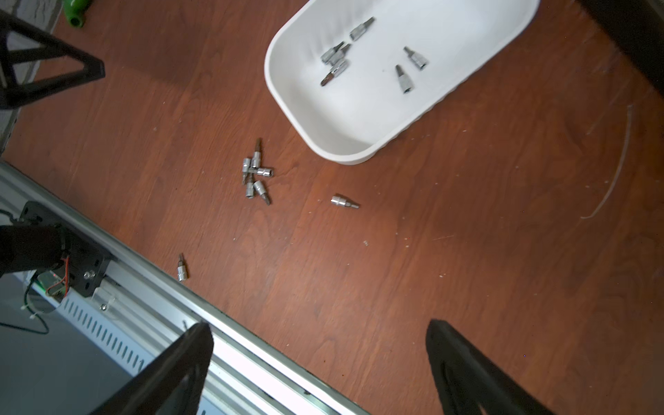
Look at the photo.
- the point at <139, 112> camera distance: 0.358 metres
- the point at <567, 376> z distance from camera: 0.225 metres
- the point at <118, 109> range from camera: 0.366 metres
